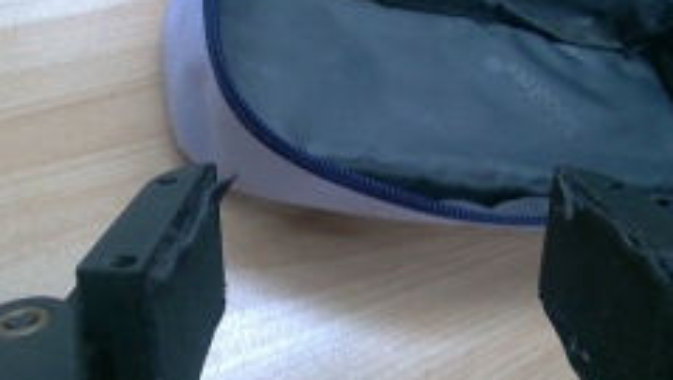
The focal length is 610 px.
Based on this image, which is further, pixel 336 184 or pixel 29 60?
pixel 29 60

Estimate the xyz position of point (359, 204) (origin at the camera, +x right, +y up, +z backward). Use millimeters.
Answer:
(6, -4, -167)

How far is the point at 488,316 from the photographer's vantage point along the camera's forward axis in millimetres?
192

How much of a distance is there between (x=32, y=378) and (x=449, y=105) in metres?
0.184

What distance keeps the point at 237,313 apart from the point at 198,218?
84 millimetres

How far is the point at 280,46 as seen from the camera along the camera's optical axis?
211 millimetres

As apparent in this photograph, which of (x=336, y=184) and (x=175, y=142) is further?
(x=175, y=142)

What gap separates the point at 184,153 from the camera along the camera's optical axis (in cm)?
18.1

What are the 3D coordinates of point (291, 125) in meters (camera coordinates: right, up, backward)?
(-0.014, 0.020, -0.192)

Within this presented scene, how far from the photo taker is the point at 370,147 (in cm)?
19.8

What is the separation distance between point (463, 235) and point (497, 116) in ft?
0.167

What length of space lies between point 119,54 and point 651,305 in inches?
7.14

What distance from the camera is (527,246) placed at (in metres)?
0.212

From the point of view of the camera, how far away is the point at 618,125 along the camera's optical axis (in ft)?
0.803

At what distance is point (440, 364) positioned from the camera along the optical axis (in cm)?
17.9

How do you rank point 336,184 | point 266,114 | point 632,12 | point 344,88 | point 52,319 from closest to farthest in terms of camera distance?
1. point 52,319
2. point 336,184
3. point 266,114
4. point 344,88
5. point 632,12

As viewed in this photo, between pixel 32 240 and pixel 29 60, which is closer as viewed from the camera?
pixel 32 240

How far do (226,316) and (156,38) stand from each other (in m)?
0.103

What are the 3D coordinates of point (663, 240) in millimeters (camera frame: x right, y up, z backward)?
(44, -7, -80)

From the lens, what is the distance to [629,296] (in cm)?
8.1

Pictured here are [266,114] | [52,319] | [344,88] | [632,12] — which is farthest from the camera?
[632,12]

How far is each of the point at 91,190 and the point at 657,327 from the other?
5.99 inches

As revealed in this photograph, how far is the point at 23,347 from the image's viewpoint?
6.8 cm
